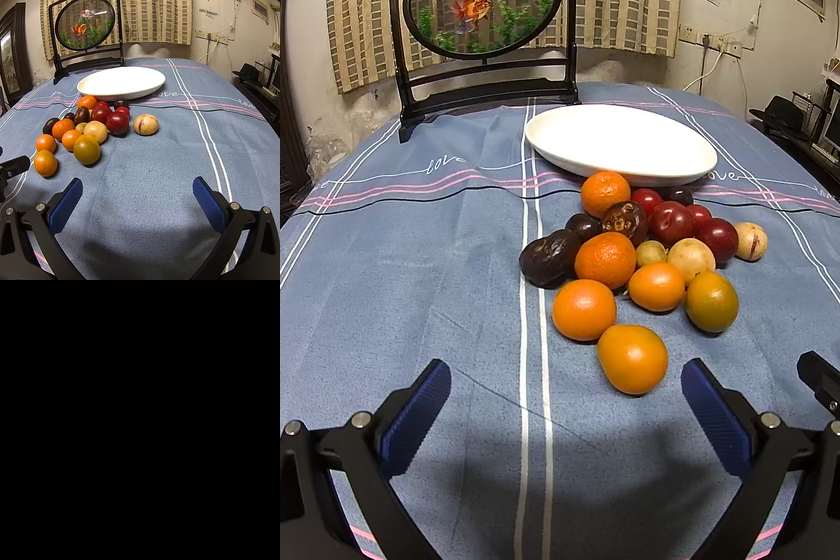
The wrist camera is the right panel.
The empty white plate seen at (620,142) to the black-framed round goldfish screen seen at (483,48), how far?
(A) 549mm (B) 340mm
(B) 340mm
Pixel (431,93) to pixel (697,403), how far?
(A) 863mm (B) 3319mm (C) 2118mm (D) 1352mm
(D) 1352mm
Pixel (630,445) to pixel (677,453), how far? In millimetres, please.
27mm
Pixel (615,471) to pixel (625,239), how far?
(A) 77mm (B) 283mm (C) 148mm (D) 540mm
(C) 148mm
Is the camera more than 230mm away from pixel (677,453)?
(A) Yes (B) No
(B) No
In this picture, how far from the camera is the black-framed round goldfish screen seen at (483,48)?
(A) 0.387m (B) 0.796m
(A) 0.387m
